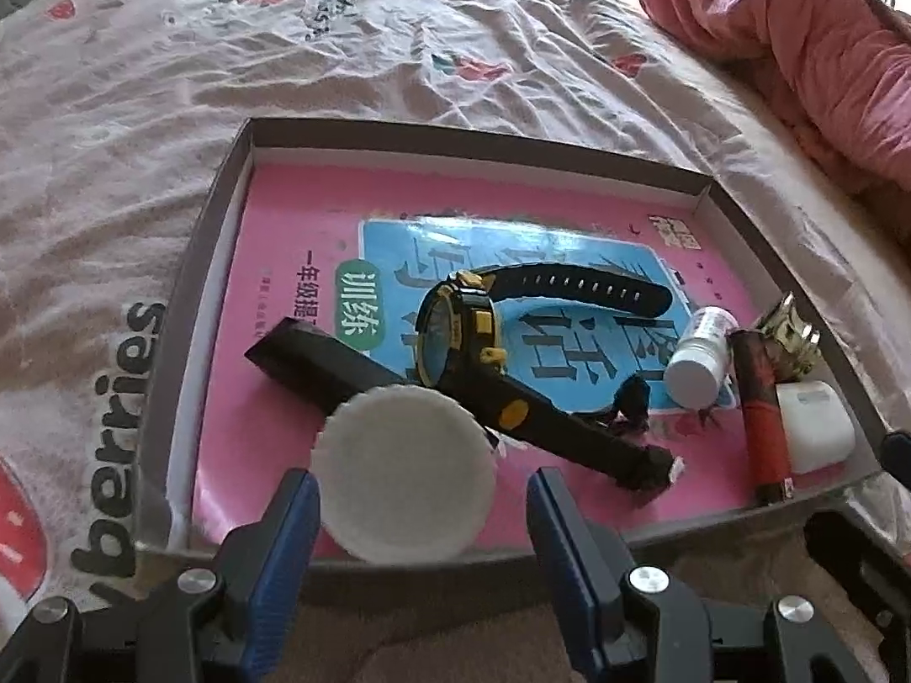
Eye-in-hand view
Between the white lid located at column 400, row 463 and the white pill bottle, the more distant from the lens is the white pill bottle.
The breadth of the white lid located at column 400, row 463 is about 4 centimetres.
